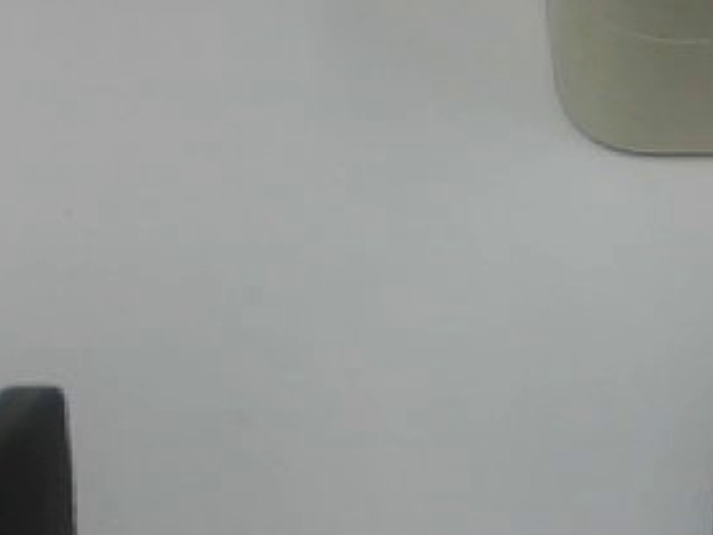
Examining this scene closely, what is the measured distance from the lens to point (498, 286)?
1.353ft

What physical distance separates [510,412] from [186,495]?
0.097 meters

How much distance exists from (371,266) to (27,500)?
0.313m

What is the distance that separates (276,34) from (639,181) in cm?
14.7

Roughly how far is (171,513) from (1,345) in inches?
3.12

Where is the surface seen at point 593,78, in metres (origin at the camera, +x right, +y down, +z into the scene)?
(0.077, -0.061, 0.413)

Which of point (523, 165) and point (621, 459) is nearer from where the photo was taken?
point (621, 459)

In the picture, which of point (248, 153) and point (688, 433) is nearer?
point (688, 433)

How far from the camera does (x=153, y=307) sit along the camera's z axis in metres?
0.411

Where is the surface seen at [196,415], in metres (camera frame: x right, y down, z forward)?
(-0.047, 0.043, 0.389)

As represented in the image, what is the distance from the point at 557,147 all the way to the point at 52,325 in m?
0.179

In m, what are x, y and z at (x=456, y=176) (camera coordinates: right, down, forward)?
(0.034, -0.031, 0.440)

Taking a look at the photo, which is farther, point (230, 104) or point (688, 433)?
point (230, 104)

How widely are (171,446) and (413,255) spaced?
9.8 centimetres

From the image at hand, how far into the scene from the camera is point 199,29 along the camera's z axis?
483mm

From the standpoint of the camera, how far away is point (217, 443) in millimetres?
384

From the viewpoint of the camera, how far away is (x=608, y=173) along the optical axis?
1.435 ft

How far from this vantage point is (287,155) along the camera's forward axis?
1.470 ft

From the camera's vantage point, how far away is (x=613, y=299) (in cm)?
40.8

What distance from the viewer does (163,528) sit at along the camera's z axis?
369mm

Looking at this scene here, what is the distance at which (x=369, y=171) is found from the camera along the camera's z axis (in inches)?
17.41
